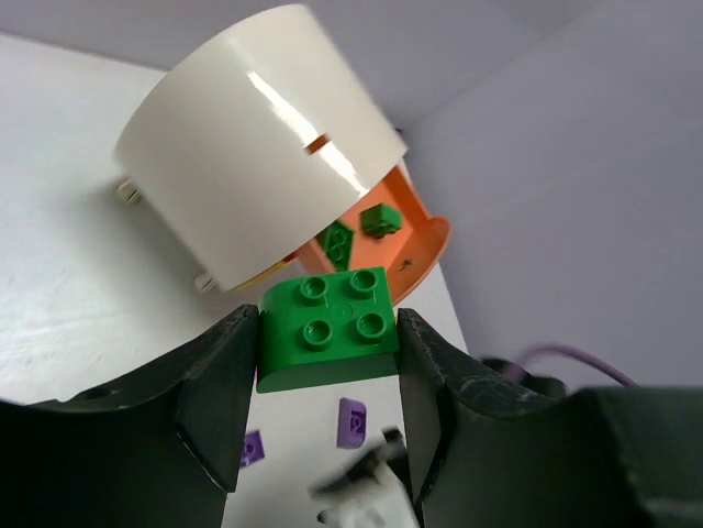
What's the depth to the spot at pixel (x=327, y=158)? 34.8 centimetres
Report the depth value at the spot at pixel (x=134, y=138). 34.9 centimetres
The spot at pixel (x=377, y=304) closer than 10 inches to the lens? yes
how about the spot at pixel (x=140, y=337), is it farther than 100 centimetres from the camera no
